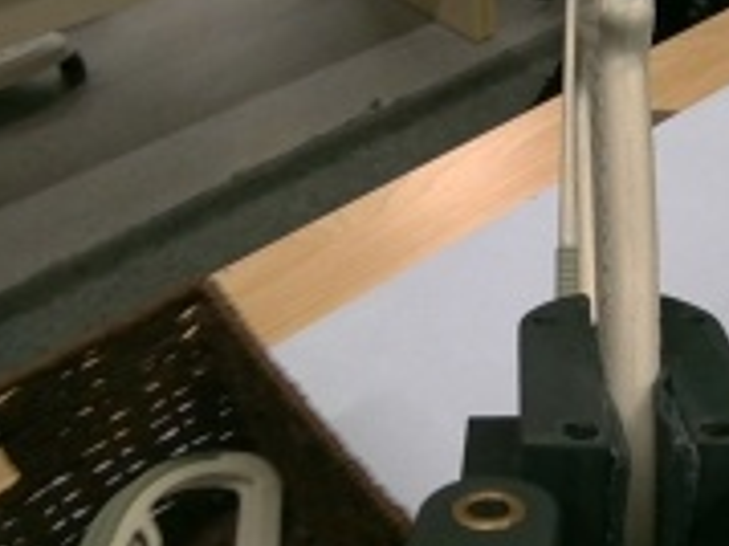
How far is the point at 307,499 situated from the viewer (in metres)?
0.36

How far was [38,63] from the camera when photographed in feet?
6.00

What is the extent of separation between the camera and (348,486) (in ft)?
0.96

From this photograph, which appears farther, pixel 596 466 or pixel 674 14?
pixel 674 14

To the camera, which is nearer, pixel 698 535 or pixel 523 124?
pixel 698 535

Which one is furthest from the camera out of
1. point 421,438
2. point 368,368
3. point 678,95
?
point 678,95

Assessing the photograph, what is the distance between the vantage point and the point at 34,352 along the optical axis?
1.38m

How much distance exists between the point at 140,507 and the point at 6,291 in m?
1.18

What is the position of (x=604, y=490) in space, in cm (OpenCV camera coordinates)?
(2.1, 1.9, 7.5)

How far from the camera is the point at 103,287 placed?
146.4 centimetres

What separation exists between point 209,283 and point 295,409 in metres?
0.08

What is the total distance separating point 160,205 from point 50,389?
1.27 metres

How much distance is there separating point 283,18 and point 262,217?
680 mm

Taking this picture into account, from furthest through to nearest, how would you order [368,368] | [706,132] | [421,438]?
1. [706,132]
2. [368,368]
3. [421,438]

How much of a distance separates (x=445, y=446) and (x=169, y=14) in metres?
1.86

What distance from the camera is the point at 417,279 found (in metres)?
0.52

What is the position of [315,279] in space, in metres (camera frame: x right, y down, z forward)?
(-0.027, 0.004, 0.551)

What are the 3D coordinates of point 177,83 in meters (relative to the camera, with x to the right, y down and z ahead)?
(-0.363, -0.377, 1.872)

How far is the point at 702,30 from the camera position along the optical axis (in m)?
0.71

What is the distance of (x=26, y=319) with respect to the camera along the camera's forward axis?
1432mm

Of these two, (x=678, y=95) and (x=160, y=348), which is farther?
(x=678, y=95)

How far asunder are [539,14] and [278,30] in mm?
568

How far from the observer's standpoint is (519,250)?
52.2cm
